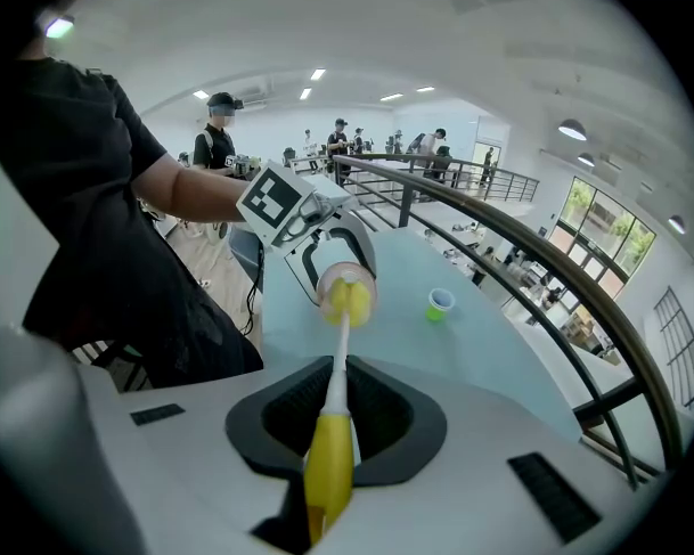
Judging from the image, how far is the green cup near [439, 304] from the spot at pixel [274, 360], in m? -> 0.513 metres.
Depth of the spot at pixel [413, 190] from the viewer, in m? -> 1.050 metres.
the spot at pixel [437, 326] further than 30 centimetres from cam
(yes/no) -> Yes.
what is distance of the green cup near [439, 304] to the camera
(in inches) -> 19.6 inches.
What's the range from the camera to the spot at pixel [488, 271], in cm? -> 66.5 centimetres.
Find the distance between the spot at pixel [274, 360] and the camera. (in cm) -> 43.0 centimetres.
